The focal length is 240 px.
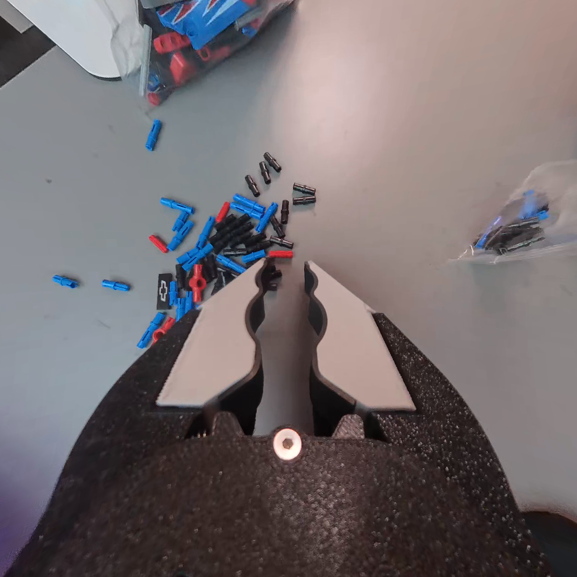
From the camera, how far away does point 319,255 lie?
165 millimetres

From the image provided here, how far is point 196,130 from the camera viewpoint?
18.5 centimetres

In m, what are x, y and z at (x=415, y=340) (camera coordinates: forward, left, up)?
(0.153, -0.080, -0.033)

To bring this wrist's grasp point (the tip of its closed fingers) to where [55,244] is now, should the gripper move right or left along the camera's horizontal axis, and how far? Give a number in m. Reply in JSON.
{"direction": "left", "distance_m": 0.162}

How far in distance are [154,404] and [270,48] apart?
0.27 m

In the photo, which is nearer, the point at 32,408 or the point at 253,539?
the point at 253,539

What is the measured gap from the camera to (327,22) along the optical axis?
0.666 feet

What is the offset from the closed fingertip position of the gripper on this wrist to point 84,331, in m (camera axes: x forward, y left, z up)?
(0.004, 0.132, -0.042)

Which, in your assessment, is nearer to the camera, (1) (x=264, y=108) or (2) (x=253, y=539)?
(2) (x=253, y=539)

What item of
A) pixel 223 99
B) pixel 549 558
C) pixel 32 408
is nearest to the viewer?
pixel 549 558

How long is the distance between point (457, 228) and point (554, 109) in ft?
0.42

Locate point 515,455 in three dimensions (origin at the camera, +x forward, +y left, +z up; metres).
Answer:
(0.139, -0.130, -0.096)

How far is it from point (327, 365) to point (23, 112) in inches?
11.64

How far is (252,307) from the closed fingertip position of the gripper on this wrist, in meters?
0.06

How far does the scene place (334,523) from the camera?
1.63 inches

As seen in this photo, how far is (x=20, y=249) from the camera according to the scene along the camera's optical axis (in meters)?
0.17

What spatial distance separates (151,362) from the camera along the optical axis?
0.243 feet

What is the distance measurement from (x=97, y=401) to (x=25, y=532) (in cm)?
7.4

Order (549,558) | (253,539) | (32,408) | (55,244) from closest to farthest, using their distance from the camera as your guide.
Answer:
(253,539) < (549,558) < (32,408) < (55,244)

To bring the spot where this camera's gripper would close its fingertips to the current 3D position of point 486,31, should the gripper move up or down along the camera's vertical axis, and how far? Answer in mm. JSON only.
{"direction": "up", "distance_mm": 196}

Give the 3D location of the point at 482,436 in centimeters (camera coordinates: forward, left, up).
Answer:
(5.7, -4.6, -3.5)

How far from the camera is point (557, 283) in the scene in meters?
0.16

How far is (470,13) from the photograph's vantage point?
20.2cm

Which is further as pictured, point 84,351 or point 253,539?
point 84,351

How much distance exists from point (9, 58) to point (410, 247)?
1.160ft

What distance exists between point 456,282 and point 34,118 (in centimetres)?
33.5

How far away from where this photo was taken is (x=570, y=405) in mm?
143
